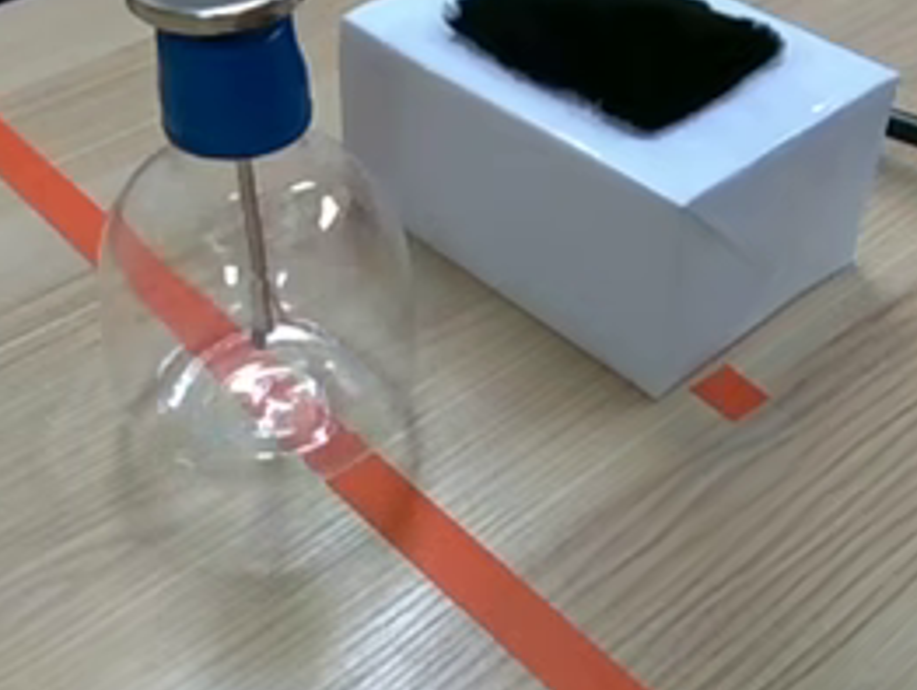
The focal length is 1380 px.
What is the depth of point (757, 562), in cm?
40.2
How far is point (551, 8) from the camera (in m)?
0.468
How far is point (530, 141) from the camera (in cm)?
43.6
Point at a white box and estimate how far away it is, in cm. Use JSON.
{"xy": [649, 250], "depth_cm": 41.8}
